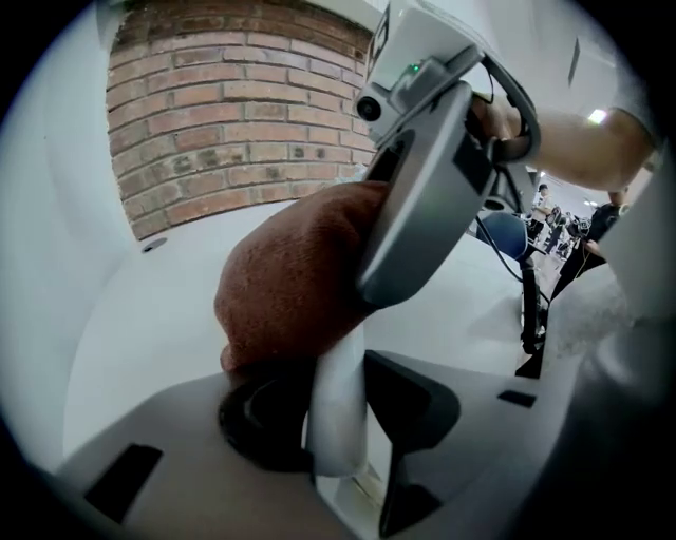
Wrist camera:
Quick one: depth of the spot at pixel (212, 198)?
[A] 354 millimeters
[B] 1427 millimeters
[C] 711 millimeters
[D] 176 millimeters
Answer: A
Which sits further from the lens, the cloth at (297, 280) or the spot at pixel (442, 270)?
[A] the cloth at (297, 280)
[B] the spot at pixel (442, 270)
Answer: B
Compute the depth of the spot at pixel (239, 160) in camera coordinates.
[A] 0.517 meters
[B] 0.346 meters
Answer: B
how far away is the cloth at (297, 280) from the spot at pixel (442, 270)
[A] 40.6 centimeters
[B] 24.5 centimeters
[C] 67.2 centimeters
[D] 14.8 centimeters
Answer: B
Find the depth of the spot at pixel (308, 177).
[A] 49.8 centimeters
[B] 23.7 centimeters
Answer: A
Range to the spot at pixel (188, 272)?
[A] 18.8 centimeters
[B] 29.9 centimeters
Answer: A
